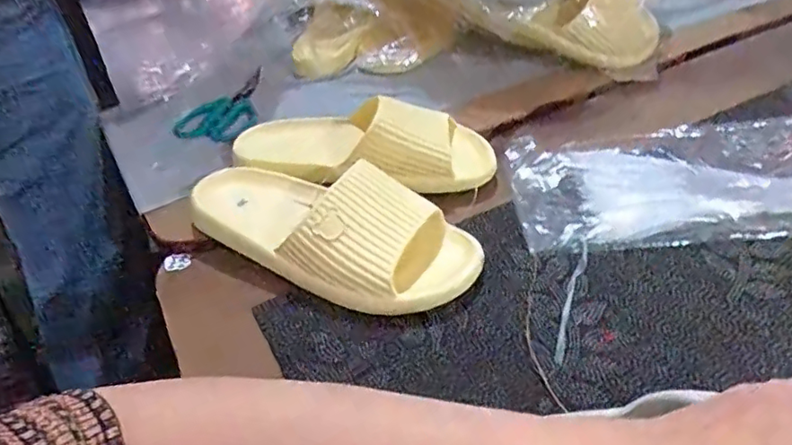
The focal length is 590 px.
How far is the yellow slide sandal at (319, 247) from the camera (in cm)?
46.0
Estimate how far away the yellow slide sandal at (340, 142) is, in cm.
54.7
